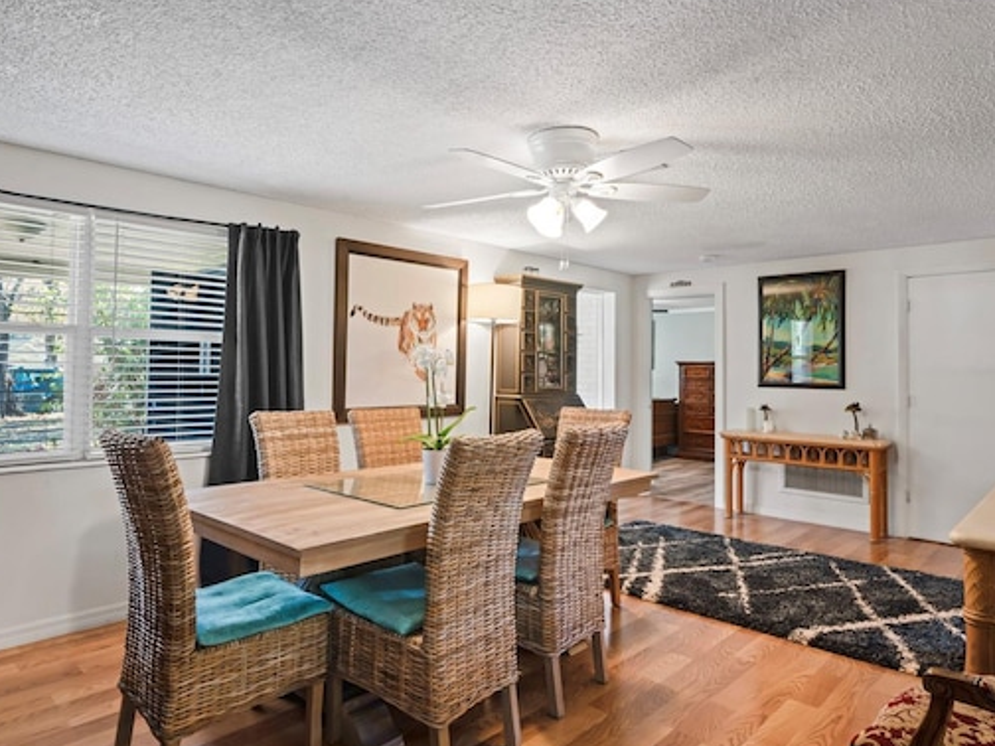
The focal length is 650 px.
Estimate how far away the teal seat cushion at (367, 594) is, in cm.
225.2
